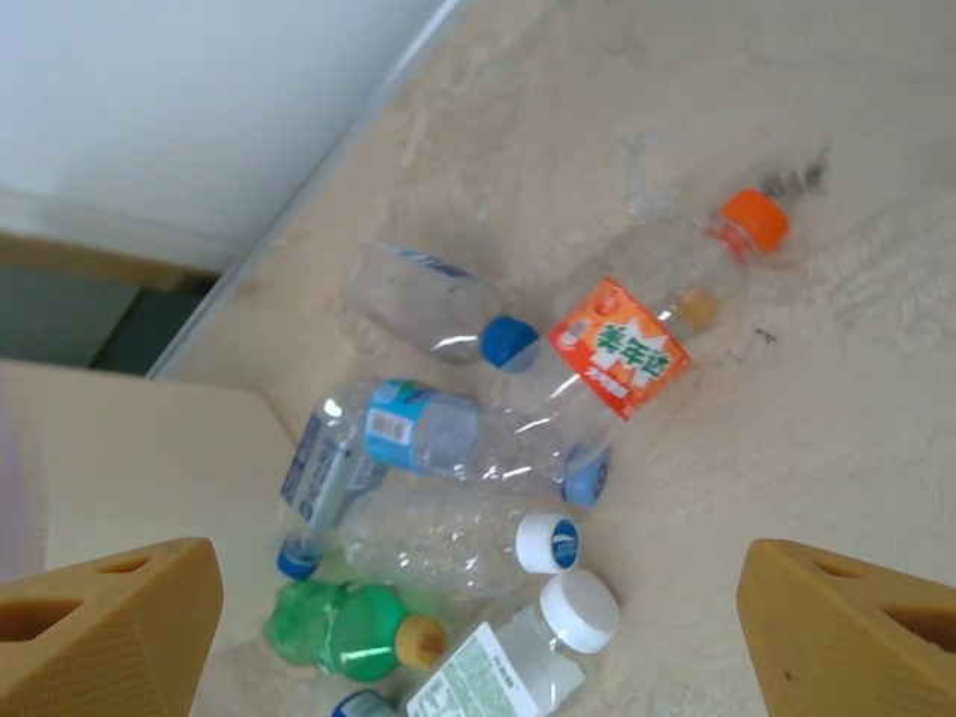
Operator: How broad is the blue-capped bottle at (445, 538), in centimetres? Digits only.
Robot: 5.9
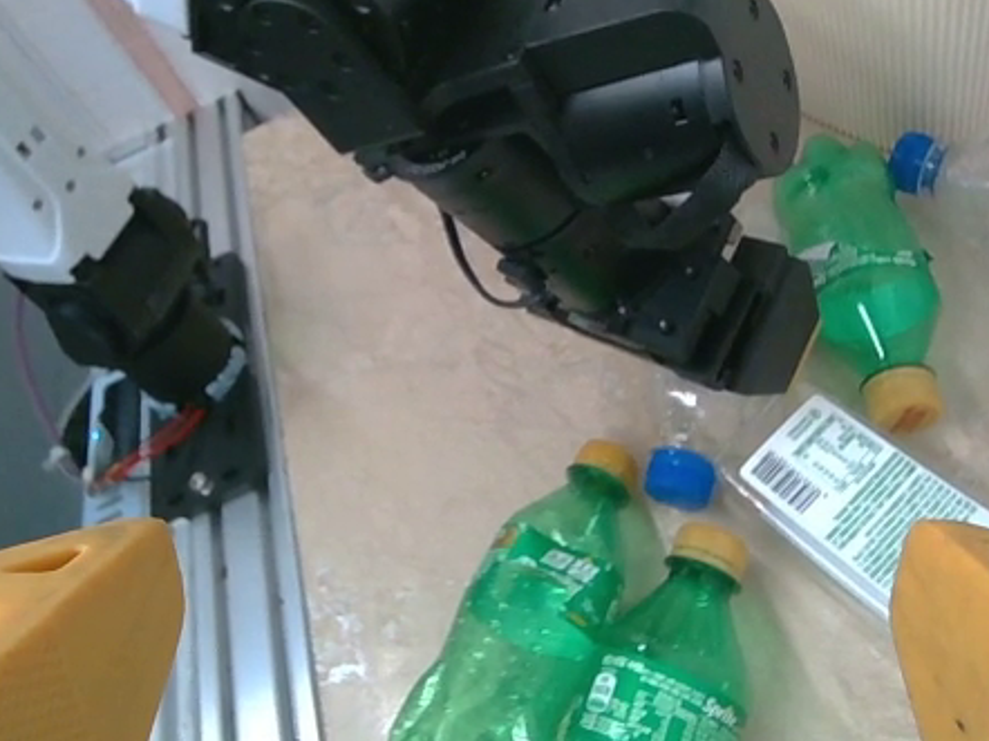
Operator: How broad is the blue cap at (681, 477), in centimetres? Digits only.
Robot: 3.2
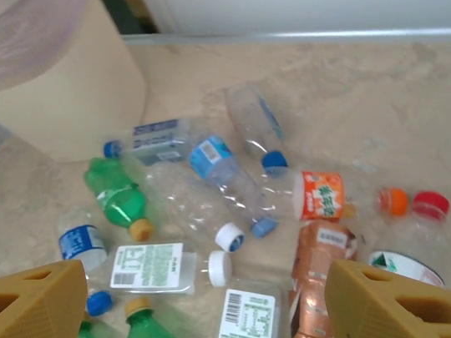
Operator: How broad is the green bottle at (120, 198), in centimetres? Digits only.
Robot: 5.7
